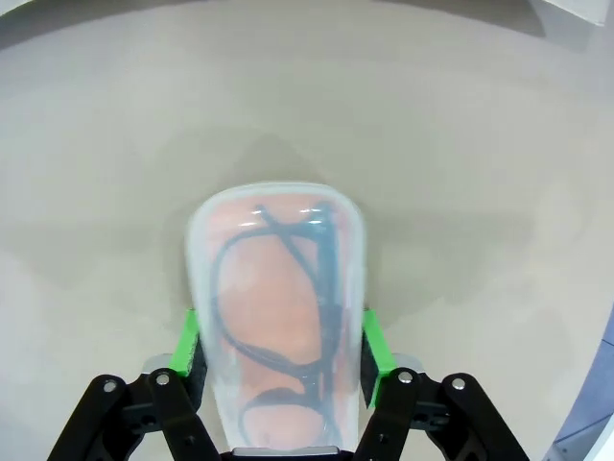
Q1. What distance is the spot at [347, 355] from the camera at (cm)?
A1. 12.7 cm.

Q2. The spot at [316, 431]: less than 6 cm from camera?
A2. No.

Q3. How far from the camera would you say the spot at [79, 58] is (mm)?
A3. 111 mm.

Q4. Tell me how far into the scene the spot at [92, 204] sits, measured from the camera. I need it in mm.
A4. 130 mm.

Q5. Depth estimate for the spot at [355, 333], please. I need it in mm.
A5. 127 mm.

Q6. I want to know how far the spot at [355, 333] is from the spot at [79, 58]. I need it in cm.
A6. 16.2 cm.

